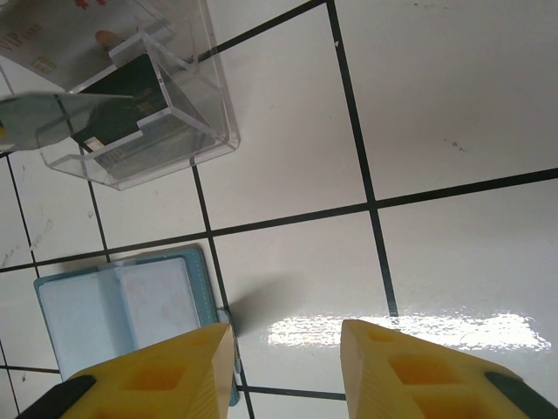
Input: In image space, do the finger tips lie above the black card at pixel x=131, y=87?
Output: No.
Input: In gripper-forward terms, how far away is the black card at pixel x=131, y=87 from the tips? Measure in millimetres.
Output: 111 millimetres.
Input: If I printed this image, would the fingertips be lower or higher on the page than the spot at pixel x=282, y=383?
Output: Higher.
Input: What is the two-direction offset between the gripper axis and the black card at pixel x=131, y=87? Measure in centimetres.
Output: 7.6 centimetres to the left; 5.2 centimetres up.
